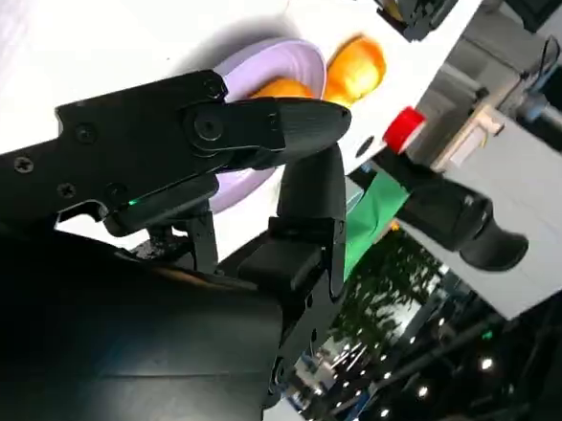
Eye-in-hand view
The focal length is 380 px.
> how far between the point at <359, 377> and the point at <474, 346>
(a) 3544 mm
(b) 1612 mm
b
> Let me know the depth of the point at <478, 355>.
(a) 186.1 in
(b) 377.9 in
a
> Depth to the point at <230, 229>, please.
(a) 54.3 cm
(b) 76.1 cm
a
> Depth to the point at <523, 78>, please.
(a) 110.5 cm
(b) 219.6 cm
b
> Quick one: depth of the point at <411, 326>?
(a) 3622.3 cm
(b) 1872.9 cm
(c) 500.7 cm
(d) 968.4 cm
c
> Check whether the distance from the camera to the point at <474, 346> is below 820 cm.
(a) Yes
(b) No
a
